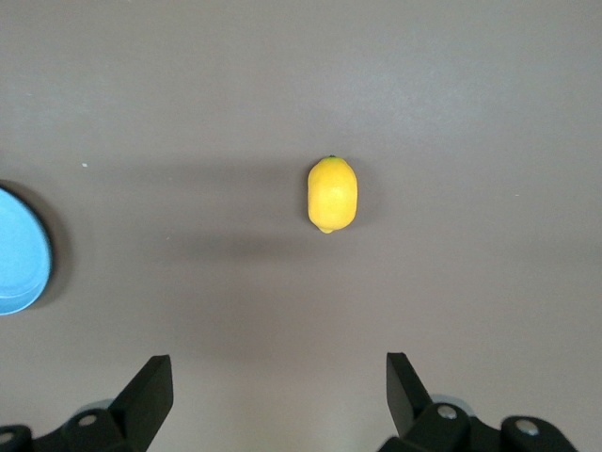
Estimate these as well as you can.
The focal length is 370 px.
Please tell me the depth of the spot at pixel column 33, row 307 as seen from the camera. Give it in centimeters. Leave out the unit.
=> 54.9
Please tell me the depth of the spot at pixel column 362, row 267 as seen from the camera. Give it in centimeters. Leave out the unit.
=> 48.9
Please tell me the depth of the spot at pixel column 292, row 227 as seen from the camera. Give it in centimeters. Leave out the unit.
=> 48.1
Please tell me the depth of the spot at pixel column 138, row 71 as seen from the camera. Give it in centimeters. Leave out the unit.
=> 44.2
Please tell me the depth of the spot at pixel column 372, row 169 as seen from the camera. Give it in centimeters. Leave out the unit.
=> 45.3
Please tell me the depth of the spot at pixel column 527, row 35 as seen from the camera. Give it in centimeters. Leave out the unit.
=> 39.9
